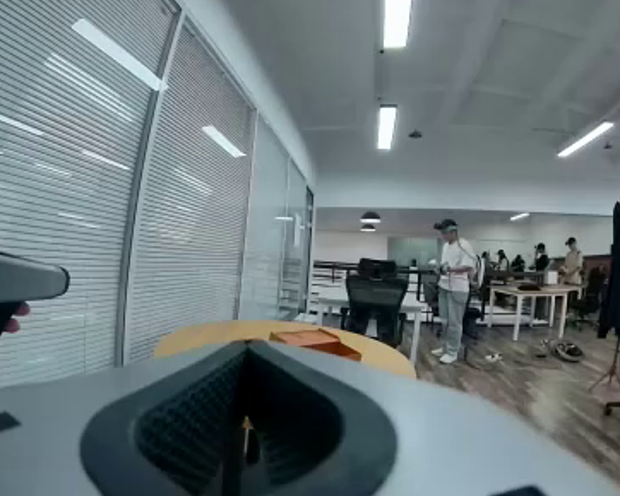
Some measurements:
How much more remote from the camera is the point at column 449, row 206 than the box at column 314, row 339? Answer in m.
I'd say 3.68 meters.

How much more remote from the camera is the point at column 446, row 366 than the point at column 71, row 293? Answer in m.
I'd say 2.17 meters.

How much more remote from the camera is the point at column 415, row 112 than the point at column 245, row 288? Answer in m.
I'd say 2.07 meters.

How much more remote from the camera is the point at column 309, row 177 than the point at column 314, row 64? Answer in m.
I'd say 1.43 meters.

Quick check: how far is the point at column 449, row 206 from the box at column 314, row 339? Answer in m.
Straight line: 4.65 meters.

